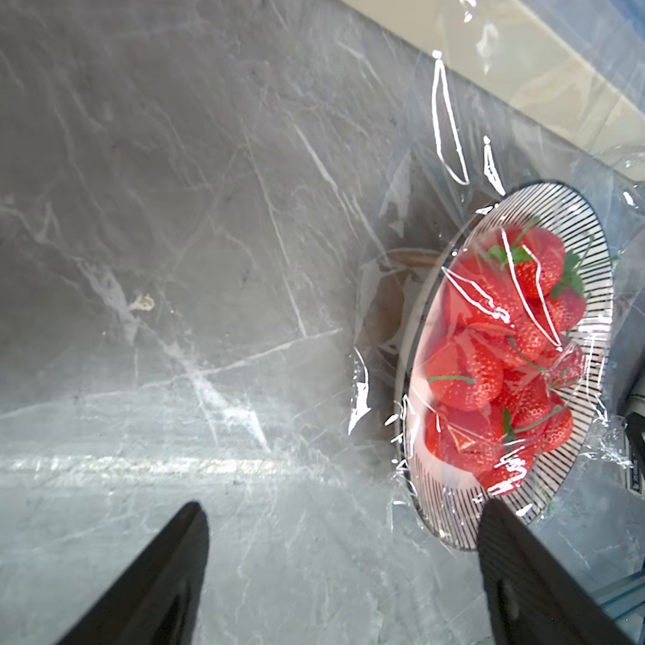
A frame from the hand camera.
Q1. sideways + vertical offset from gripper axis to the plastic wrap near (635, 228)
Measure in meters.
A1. right: 0.273, down: 0.029

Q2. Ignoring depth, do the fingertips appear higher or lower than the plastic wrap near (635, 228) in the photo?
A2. lower

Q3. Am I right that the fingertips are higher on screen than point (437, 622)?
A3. yes

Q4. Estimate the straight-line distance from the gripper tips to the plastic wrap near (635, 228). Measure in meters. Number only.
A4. 0.407

